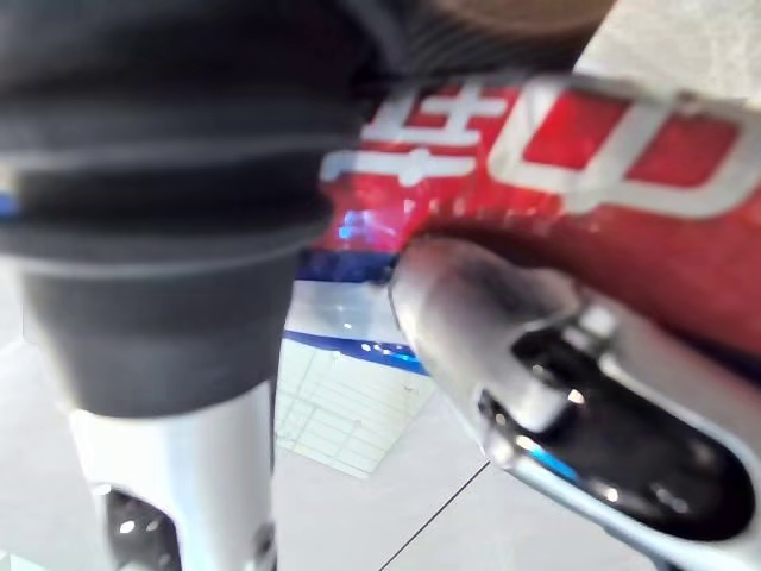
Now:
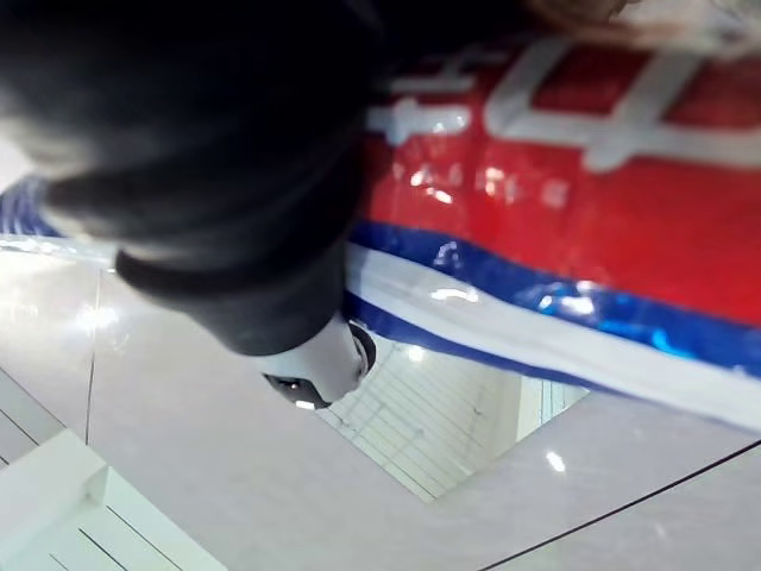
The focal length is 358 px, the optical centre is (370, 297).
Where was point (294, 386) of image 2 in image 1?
on the gripper
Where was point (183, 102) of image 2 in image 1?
out of view
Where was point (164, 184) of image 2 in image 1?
out of view
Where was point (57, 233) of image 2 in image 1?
out of view
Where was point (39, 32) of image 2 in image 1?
out of view
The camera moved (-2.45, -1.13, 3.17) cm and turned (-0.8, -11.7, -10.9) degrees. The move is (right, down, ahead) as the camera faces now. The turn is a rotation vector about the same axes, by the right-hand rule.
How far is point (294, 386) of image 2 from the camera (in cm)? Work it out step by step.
Match in image 1: it moves with the camera, so can't triangulate
Depth by eye ≈ 11.0 cm
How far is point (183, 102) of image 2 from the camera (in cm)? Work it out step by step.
Match in image 1: out of view, so can't triangulate
Depth by eye ≈ 4.6 cm
